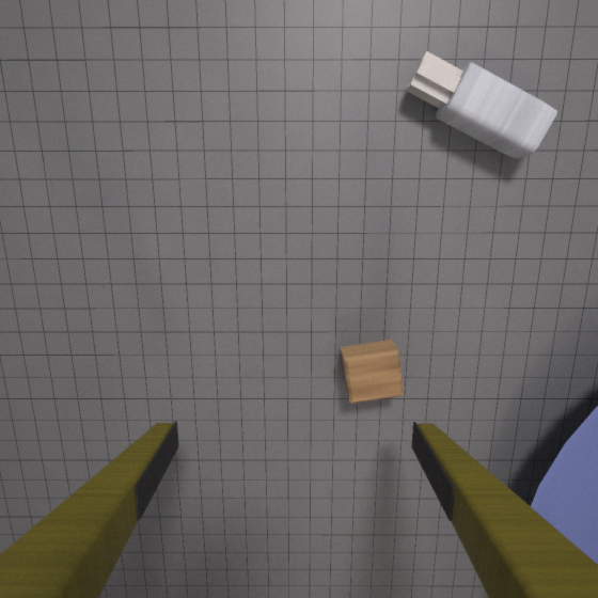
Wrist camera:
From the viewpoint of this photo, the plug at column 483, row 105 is 12.9cm away.
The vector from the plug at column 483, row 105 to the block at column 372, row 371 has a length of 10.5cm.
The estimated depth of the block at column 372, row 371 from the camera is 15.1cm.
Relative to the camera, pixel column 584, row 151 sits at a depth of 14.6cm.
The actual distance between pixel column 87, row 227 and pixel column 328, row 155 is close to 10.3cm.
